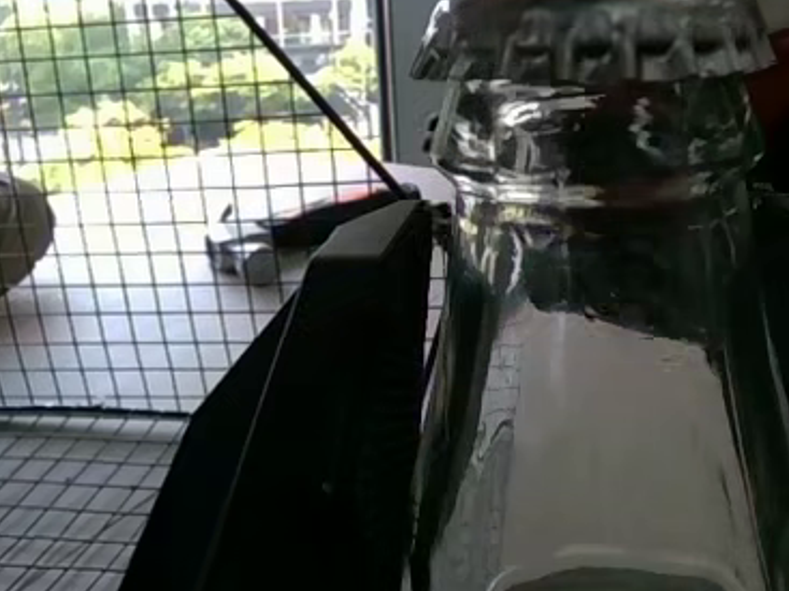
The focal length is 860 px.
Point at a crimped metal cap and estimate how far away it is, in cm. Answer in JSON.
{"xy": [618, 31], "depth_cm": 7.5}
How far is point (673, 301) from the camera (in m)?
0.08
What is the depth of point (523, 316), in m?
0.08
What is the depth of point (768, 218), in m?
0.09
